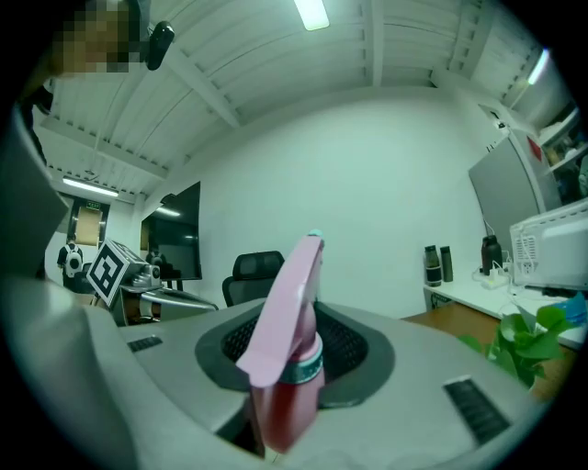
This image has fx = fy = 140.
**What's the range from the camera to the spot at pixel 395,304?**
Roughly 71.8 cm

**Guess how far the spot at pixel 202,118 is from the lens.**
Roughly 124.5 cm

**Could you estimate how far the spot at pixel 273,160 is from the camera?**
Roughly 113.6 cm

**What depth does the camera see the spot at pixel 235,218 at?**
Roughly 116.6 cm

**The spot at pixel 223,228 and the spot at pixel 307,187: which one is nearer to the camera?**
The spot at pixel 307,187

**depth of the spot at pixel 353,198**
Roughly 89.3 cm

